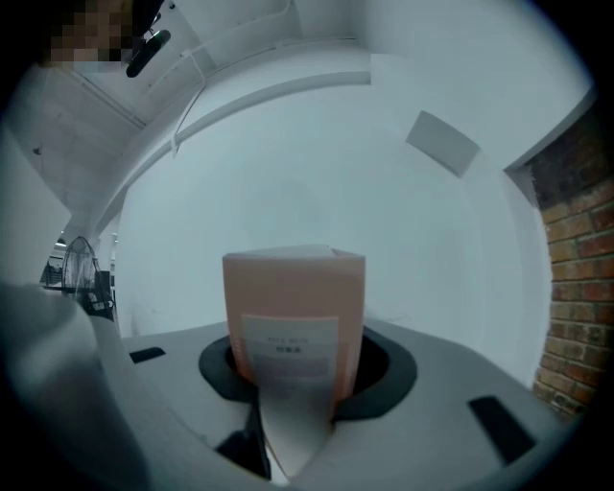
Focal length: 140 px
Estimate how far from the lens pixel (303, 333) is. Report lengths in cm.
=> 5.1 centimetres.
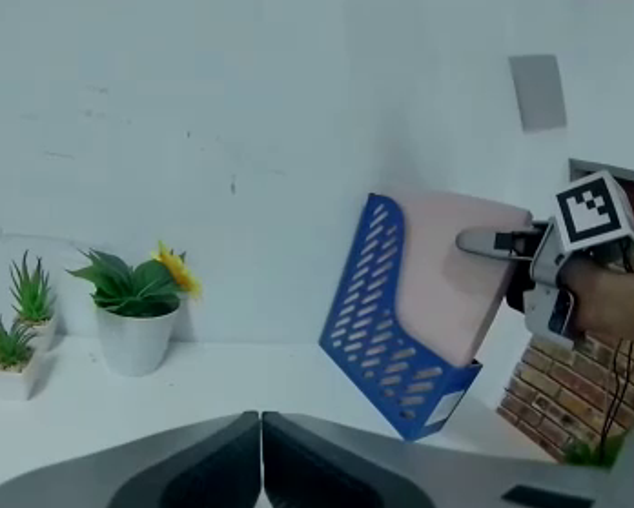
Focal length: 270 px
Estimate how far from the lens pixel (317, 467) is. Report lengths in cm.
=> 6.9 centimetres.
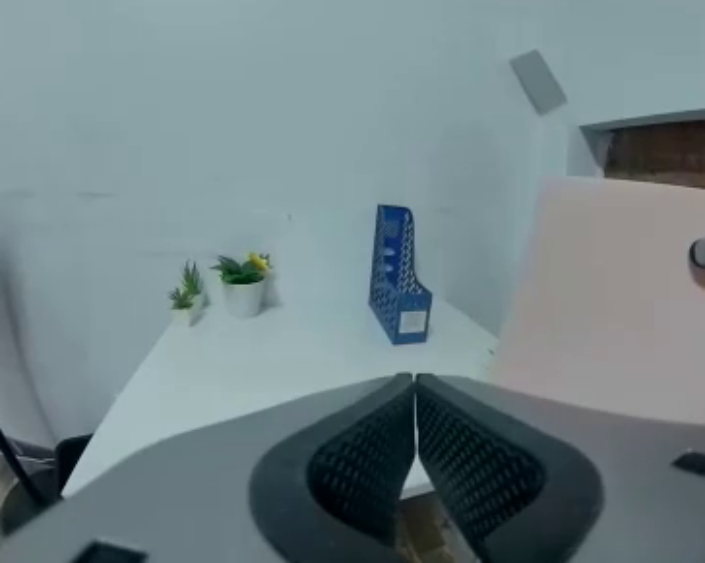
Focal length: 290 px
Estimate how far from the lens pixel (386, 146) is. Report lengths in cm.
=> 76.9 centimetres.
